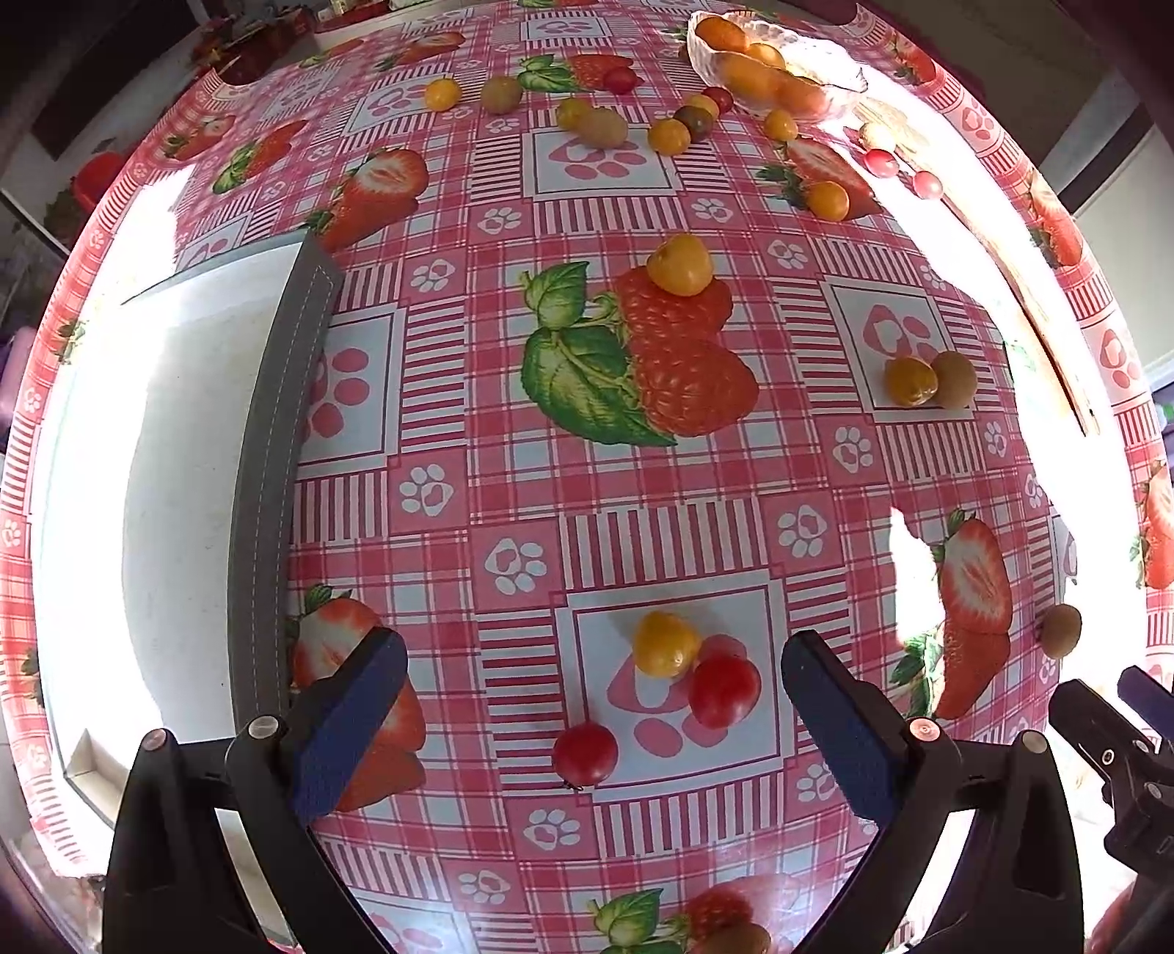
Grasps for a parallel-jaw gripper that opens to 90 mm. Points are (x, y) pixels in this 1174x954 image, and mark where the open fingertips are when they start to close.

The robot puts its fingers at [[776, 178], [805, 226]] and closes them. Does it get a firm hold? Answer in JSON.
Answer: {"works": false, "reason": "misses"}

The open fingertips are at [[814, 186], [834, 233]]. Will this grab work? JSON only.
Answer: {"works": true}

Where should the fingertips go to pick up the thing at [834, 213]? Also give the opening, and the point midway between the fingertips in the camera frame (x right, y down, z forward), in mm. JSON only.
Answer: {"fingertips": [[773, 192], [869, 225]], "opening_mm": 56, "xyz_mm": [117, -147, 170]}

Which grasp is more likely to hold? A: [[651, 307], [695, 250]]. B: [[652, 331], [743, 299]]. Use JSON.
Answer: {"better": "A", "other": "slips"}

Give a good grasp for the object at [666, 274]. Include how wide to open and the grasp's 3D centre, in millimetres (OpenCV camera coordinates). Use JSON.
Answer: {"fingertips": [[620, 263], [735, 296]], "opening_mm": 46, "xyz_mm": [33, -86, 157]}

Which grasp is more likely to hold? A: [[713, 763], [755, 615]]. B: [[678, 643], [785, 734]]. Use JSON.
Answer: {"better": "A", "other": "blocked"}

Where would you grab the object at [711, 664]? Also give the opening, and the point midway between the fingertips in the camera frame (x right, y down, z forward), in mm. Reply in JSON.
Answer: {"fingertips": [[671, 743], [761, 630]], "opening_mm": 46, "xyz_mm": [40, 59, 130]}

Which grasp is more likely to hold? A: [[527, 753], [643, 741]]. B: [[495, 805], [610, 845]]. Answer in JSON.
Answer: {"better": "A", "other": "misses"}

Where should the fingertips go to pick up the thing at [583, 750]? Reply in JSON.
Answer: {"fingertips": [[519, 744], [650, 749]]}

